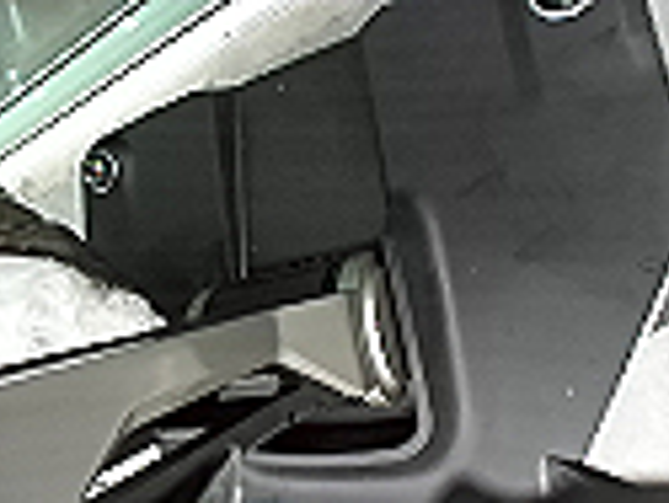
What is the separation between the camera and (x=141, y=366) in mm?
198

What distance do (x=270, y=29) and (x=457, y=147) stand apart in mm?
531

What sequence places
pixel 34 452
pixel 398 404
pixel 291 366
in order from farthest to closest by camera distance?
pixel 398 404
pixel 291 366
pixel 34 452

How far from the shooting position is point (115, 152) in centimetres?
61.0

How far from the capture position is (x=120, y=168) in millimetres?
604

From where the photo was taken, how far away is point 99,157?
60.9cm

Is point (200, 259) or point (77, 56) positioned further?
point (77, 56)

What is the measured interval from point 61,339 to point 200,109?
0.337 meters

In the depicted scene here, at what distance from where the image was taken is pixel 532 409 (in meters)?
0.367

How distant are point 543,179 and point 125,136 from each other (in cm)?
49.5

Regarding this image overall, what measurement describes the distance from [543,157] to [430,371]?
192 millimetres

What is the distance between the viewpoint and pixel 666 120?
352 mm

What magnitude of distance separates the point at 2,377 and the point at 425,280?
12.07 inches

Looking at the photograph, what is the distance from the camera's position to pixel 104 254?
59.0 cm

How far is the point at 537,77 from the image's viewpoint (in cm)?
39.0

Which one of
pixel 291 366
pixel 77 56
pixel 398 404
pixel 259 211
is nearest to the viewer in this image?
pixel 291 366

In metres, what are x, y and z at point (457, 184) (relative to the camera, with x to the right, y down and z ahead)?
(0.104, -0.057, 0.411)

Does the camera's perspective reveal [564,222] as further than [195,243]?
No

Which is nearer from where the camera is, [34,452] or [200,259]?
[34,452]

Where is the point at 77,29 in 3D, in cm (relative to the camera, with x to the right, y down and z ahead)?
(-46.8, -40.6, 87.1)

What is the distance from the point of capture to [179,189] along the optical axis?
56.6 cm

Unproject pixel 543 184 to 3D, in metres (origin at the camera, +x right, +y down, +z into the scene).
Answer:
(0.164, -0.053, 0.384)

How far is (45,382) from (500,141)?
35.9 cm
